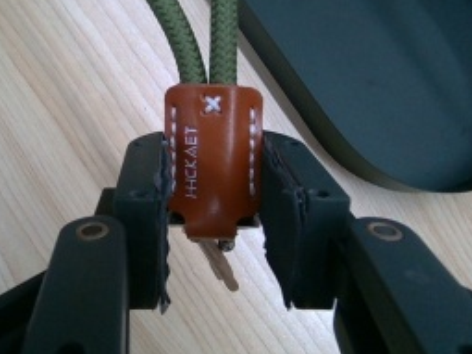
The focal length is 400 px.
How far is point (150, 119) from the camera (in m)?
0.246
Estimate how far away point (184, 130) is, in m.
0.094
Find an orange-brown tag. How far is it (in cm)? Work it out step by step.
Position in the image: (213, 110)
Edges: (213, 86), (213, 238)
Apparent size = 238 - 86 = 152 px
True size ≈ 3.6 cm
Depth = focal length · true size / apparent size = 400 · 3.6 / 152 = 9.5 cm
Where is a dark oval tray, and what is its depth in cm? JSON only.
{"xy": [398, 26], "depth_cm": 26.2}
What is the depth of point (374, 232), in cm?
7.0
